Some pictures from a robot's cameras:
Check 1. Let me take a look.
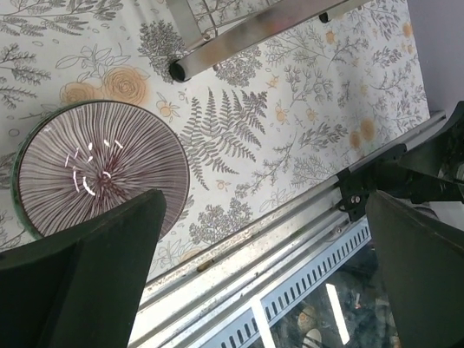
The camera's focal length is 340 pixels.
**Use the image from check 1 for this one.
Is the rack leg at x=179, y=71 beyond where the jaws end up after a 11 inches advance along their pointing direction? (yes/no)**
no

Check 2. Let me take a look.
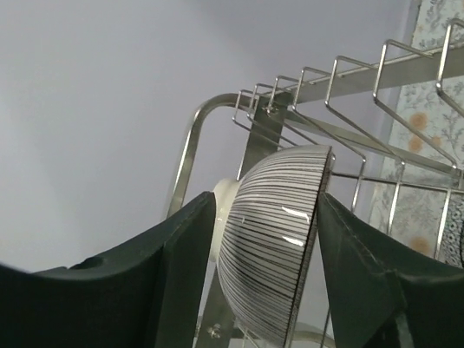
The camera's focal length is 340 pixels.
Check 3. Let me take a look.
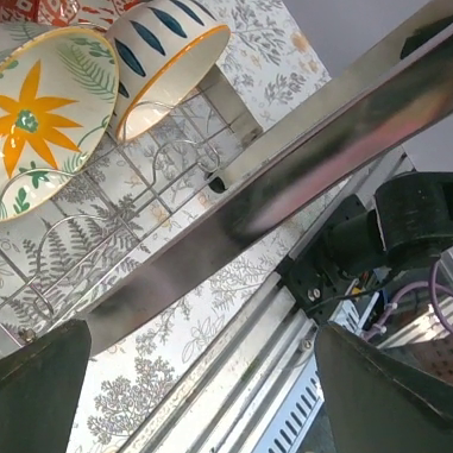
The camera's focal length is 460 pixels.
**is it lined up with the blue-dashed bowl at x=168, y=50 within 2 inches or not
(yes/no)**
yes

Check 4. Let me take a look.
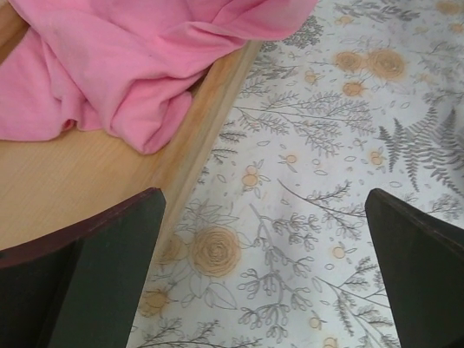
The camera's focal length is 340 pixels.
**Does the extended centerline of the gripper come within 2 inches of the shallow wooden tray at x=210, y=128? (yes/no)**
no

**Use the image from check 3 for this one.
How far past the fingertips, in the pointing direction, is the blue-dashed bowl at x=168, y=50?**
Approximately 8.2 inches.

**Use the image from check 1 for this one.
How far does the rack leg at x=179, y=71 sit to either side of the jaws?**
3.6 inches left, approximately.

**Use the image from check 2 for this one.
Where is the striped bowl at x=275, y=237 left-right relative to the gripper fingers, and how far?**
0.2 inches right, more or less.

